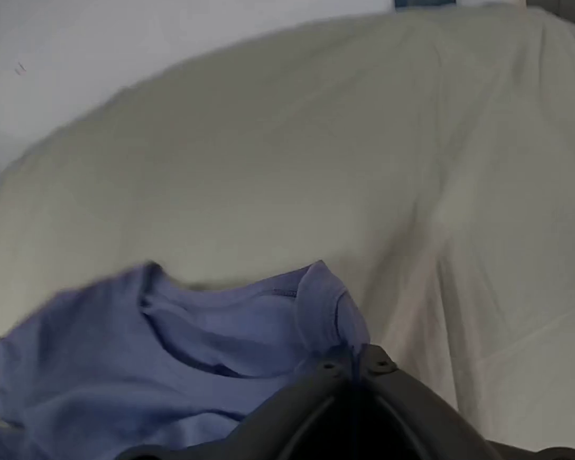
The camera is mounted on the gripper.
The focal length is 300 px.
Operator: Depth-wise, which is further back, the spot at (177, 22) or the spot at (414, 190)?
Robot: The spot at (177, 22).
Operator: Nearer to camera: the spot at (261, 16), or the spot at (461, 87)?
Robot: The spot at (461, 87).
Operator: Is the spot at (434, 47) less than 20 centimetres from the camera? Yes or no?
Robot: No.
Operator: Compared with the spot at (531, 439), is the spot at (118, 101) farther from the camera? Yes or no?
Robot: Yes.
